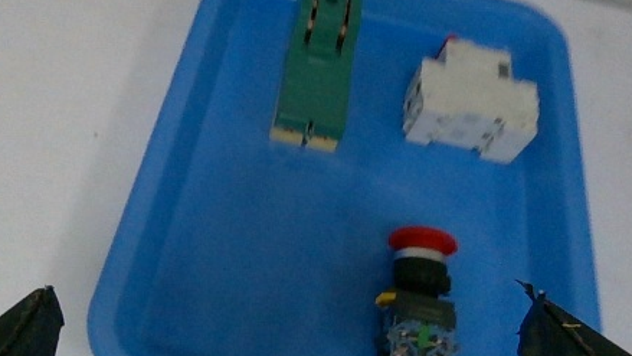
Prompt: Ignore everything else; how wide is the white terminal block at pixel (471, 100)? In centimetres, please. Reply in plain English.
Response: Best guess: 8.0 centimeters.

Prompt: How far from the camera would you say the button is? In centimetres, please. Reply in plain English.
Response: Approximately 29.0 centimeters.

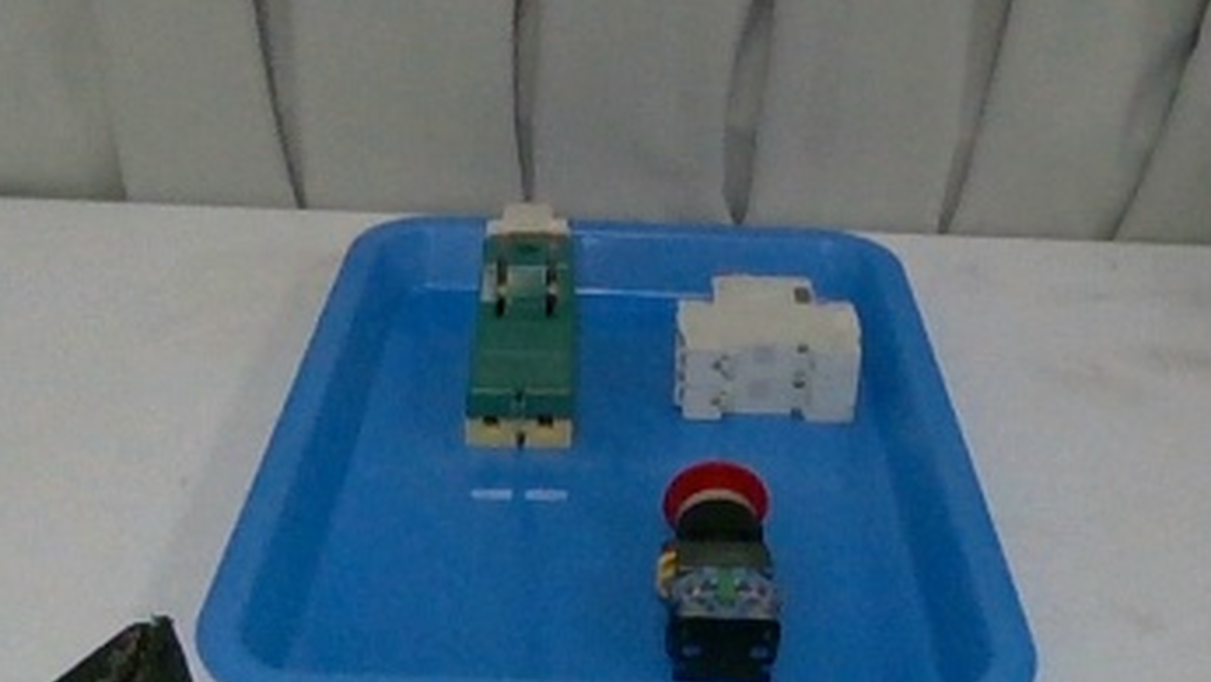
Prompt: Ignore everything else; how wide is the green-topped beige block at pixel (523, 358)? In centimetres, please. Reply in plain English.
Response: Best guess: 4.3 centimeters.

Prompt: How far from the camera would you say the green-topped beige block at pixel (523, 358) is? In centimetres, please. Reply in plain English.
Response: Approximately 57.7 centimeters.

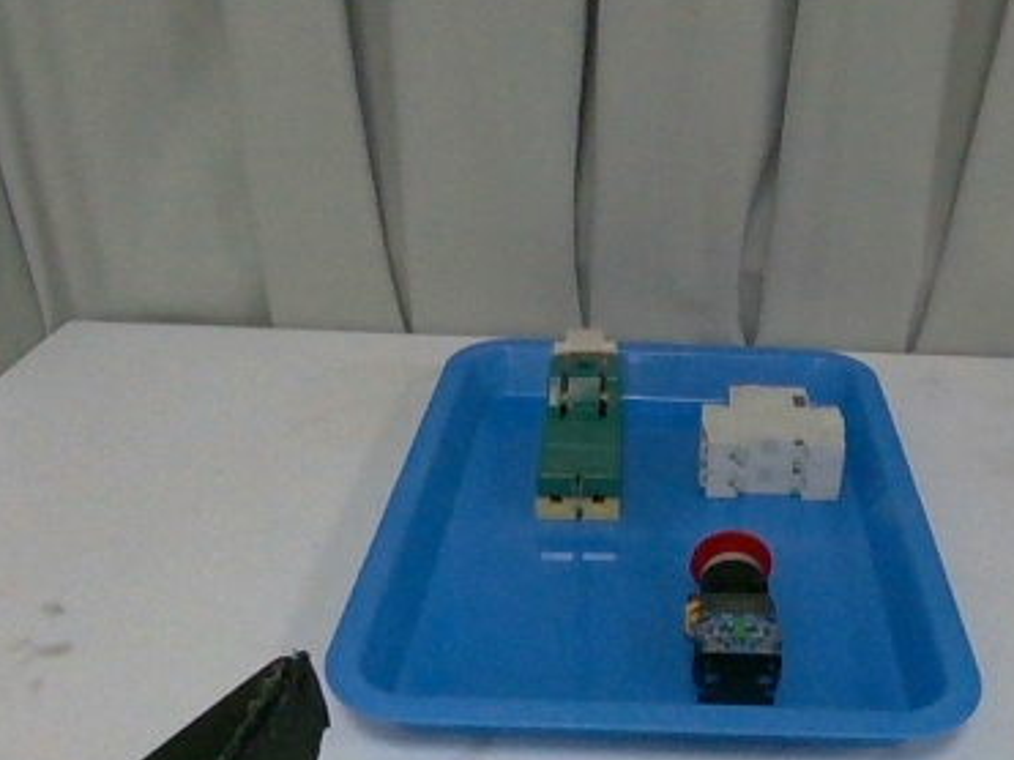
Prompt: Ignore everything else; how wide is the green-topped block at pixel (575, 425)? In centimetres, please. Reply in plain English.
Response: Best guess: 4.1 centimeters.

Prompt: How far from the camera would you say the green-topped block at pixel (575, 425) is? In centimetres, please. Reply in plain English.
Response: Approximately 59.6 centimeters.

